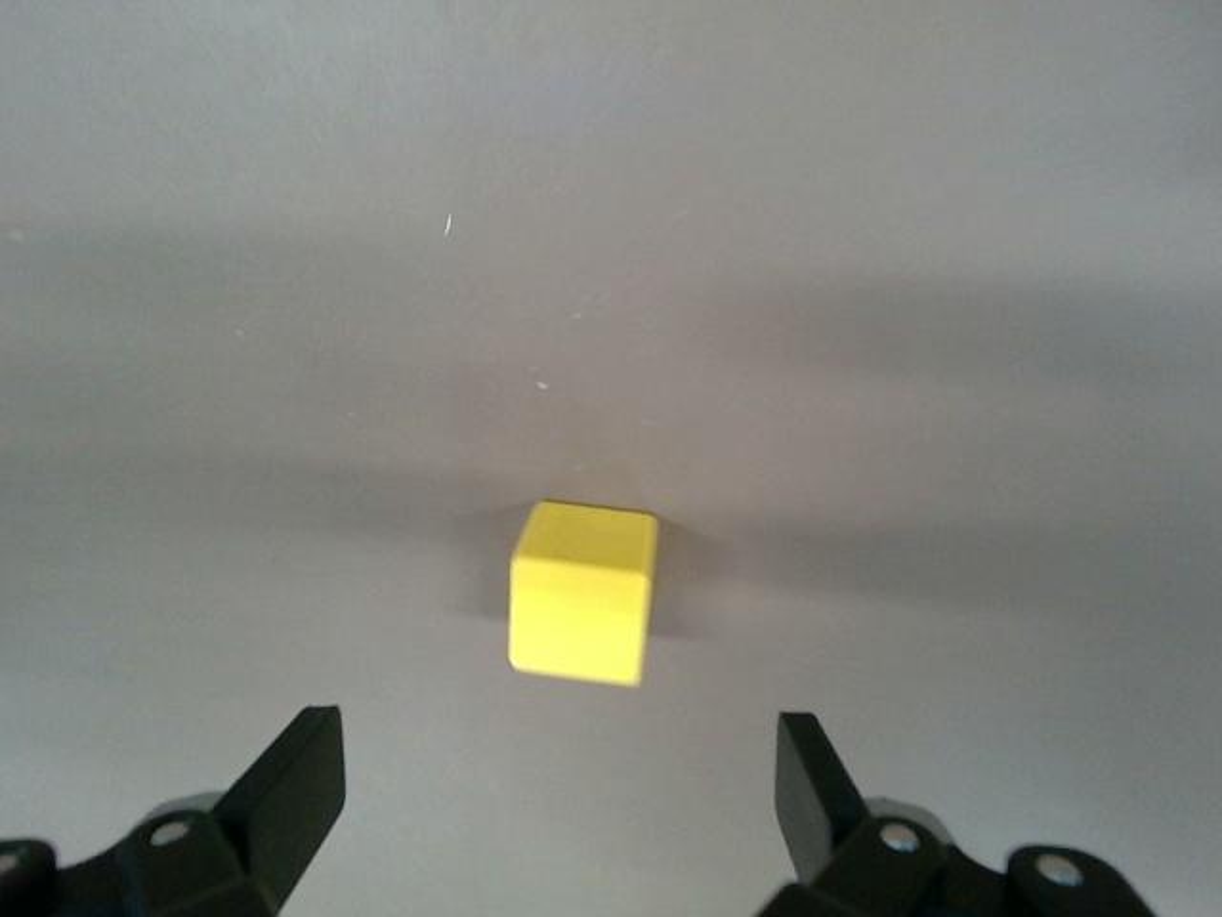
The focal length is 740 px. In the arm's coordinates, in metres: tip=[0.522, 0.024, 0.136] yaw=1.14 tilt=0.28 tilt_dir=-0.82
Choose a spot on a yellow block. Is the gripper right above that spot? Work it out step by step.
Yellow block: pixel (583, 558)
Spot straight below the gripper: (623, 479)
Gap right in the image ≈ -0.011 m
Gap up in the image ≈ -0.013 m
Image right, in the arm's axes = (cos(yaw), sin(yaw)) = (cos(1.14), sin(1.14)) = (0.418, 0.909)
Image up, in the arm's axes = (-sin(yaw), cos(yaw)) = (-0.909, 0.418)
Move = gap right × image right + gap up × image up = -0.011 × (0.418, 0.909) + (-0.013) × (-0.909, 0.418) = (0.007, -0.015) m
New position = tip + move = (0.522, 0.024) + (0.007, -0.015) = (0.529, 0.009) m
Distance to move = √(0.007² + (-0.015)²) = 0.017 m
Lined up (within 0.02 m)? 0.017 < 0.02, so yes
